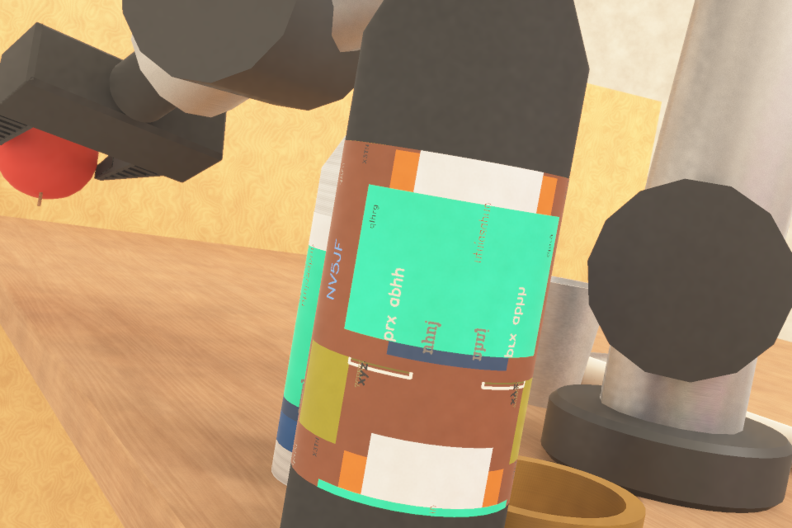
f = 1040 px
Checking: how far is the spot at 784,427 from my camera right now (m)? 0.675 meters.
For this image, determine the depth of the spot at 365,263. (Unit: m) 0.321 meters.
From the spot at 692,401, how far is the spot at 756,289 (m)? 0.072 meters.
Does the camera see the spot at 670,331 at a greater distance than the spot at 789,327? No.
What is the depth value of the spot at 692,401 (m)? 0.554 meters.
